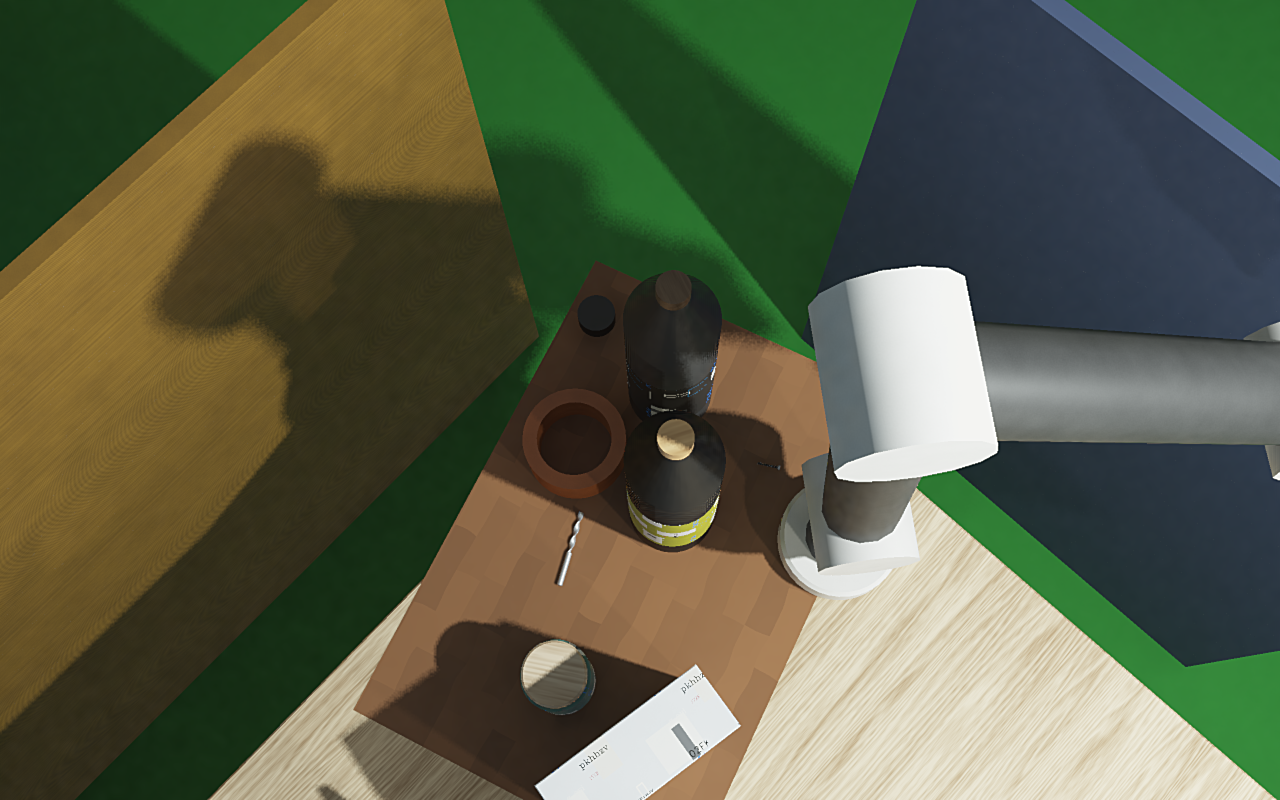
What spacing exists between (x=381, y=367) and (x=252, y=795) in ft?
2.368

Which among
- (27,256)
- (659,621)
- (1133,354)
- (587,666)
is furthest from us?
(659,621)

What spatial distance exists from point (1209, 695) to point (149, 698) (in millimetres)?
1728

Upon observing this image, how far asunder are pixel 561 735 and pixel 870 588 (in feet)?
1.109

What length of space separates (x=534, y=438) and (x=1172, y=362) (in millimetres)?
672

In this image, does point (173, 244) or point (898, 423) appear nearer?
point (898, 423)

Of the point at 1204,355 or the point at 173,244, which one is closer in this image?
the point at 1204,355

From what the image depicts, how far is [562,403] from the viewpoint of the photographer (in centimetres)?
130.1

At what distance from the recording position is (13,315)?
3.604ft

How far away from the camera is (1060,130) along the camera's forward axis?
1.257 m

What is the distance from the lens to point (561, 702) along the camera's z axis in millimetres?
1156

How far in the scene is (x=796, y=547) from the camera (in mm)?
1271

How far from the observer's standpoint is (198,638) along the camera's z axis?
201.7 centimetres

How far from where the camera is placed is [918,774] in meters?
1.245

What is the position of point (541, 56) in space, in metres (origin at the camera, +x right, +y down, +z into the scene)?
(-0.189, -0.660, 2.452)

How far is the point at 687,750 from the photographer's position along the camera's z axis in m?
1.034

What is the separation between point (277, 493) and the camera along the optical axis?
1.851 m

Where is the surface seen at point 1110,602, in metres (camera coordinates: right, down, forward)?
(0.795, 0.342, 2.154)

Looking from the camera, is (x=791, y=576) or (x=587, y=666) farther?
(x=791, y=576)

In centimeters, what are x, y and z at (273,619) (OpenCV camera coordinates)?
(-62.3, 37.3, 216.7)

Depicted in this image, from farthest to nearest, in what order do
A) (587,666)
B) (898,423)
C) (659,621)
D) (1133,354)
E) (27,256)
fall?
(659,621), (587,666), (27,256), (1133,354), (898,423)

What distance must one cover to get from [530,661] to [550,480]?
195mm

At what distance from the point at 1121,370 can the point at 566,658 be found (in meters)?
0.596
